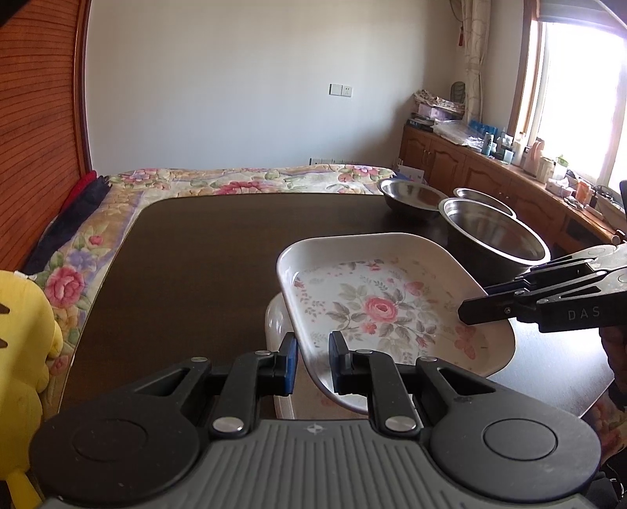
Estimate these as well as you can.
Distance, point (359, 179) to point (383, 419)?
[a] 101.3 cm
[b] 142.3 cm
[b]
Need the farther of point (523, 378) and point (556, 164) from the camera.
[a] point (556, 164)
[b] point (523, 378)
[a]
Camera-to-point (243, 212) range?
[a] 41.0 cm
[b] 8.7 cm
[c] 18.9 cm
[a]
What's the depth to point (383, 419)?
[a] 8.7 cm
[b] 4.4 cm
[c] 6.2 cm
[c]
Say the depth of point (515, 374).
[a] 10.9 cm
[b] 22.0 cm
[b]
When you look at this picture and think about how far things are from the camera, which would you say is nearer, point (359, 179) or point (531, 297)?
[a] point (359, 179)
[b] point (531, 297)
[b]
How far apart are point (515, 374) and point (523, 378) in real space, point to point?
1.1 cm
